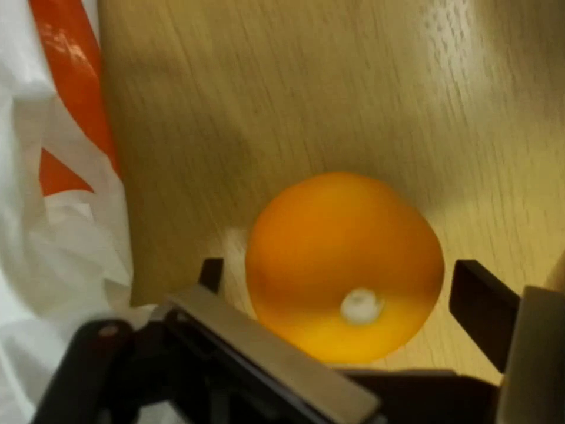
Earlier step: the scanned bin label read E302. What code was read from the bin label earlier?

The bin label read E302.

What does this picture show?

A robot or hand-held gripper is poised around a round orange object with a pale spot, next to some crinkled white and orange plastic.

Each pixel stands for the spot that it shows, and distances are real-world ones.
Work out how far the spot at pixel (163, 190) is from the spot at pixel (263, 86).

6.4 centimetres

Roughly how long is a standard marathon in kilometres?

About 42 kilometres

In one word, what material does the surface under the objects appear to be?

Wood

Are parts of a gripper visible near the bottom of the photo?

Yes, dark gripper parts are visible there.

Of the two, the spot at pixel (124, 29) and the orange at (338, 254), which one is farther back?

The spot at pixel (124, 29)

